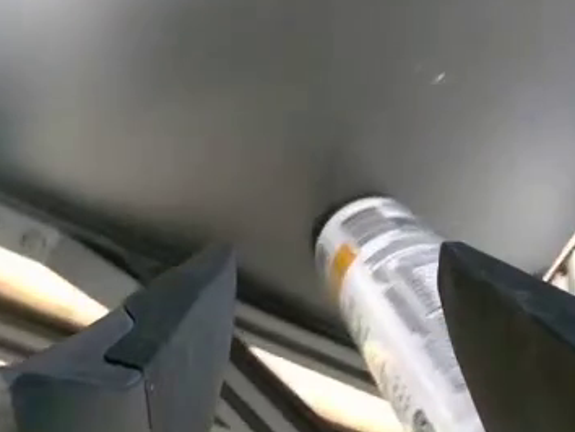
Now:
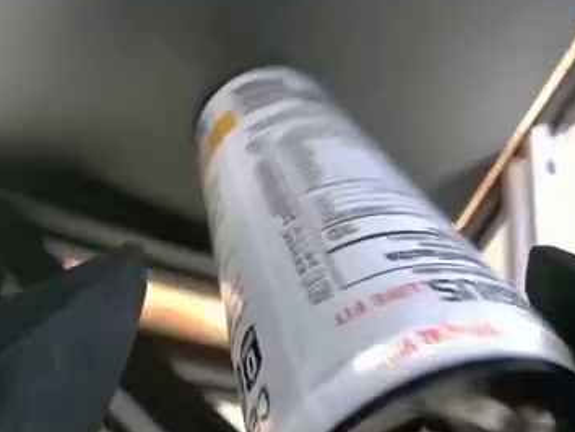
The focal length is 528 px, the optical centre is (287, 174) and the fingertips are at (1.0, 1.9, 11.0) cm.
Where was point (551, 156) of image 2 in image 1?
out of view
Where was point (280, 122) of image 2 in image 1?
[392, 253]
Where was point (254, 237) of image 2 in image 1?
[401, 348]
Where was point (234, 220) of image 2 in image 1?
[380, 335]
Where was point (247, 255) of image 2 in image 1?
[400, 361]
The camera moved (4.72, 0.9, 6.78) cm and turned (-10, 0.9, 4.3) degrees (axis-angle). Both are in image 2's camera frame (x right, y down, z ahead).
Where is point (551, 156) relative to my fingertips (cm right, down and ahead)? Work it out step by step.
Match in image 1: out of view, so can't triangulate
Depth by eye ≈ 25.6 cm
Right of the camera = (x - centre x) × depth / focal length = (551 - 287) × 25.6 / 528 = 12.8 cm
Down from the camera = (y - centre y) × depth / focal length = (156 - 174) × 25.6 / 528 = -0.9 cm
Offset = (right, down, depth) - fingertips = (12.8, -0.9, 25.6) - (1.0, 1.9, 11.0) = (11.8, -2.8, 14.6) cm
Between the fingers? no
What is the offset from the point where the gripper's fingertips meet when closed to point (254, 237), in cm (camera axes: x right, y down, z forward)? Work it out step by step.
Match in image 1: (401, 348)
Lens distortion: small
With the camera's turn undone = (401, 348) rotated by (10, -0.9, -4.3) degrees = (397, 242)
Shift in x = 397 - 254 = 143 px
Pixels from centre = 397 - 287 = 110 px
Depth = (focal length × move right - pixels from centre × move ahead) / shift = (528 × 4.72 - 110 × 6.78) / 143 = (2492.16 - 745.8) / 143 = 1746.36 / 143 = 12.2 cm
Right of the camera = (x - centre x) × depth / focal length = (254 - 287) × 12.2 / 528 = -0.8 cm
Down from the camera = (y - centre y) × depth / focal length = (237 - 174) × 12.2 / 528 = 1.5 cm
Offset = (right, down, depth) - fingertips = (-0.8, 1.5, 12.2) - (1.0, 1.9, 11.0) = (-1.8, -0.4, 1.2) cm
Between the fingers? maybe
